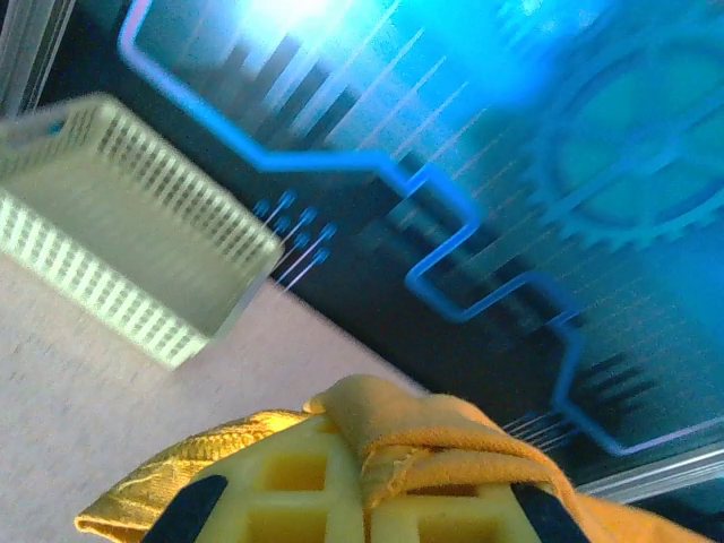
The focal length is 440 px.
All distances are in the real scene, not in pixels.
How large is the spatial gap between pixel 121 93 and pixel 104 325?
29.2cm

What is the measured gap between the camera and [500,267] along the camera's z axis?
633 millimetres

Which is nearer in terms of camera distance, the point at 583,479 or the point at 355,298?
the point at 355,298

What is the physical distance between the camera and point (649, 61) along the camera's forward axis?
0.460 m

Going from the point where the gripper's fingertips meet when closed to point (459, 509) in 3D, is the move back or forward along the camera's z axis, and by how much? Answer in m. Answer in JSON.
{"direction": "back", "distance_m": 0.036}

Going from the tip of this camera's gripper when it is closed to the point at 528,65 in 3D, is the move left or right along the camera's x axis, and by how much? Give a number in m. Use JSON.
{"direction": "right", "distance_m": 0.181}

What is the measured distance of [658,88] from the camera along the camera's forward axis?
474 millimetres

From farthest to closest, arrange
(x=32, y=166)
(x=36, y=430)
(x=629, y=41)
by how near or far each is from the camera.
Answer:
(x=32, y=166) > (x=629, y=41) > (x=36, y=430)

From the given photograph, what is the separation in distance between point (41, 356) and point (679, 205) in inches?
28.78

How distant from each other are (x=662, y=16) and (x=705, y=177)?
0.657ft

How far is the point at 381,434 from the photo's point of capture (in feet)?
0.235

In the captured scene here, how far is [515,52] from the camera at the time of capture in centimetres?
47.0

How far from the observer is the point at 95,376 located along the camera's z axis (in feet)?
1.410

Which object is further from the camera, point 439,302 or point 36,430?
point 439,302

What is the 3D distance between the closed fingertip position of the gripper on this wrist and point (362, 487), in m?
0.032

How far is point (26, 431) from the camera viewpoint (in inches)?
14.51

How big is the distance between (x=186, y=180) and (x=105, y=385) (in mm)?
275

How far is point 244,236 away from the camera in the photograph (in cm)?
60.4

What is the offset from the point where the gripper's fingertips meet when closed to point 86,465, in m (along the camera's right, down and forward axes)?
(-0.244, 0.137, 0.290)

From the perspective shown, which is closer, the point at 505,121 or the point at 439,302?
the point at 505,121

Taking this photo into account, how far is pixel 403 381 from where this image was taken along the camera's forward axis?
76.1cm

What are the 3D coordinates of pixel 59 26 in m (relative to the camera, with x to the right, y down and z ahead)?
(-0.345, -0.279, 0.497)

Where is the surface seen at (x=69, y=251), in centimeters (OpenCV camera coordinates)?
(-27.6, -1.8, 41.2)

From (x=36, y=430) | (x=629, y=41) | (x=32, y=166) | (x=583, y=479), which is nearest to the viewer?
(x=36, y=430)

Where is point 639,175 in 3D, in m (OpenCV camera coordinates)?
(0.339, -0.116, 0.532)

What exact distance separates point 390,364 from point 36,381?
511 mm

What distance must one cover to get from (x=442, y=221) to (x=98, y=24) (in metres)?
0.475
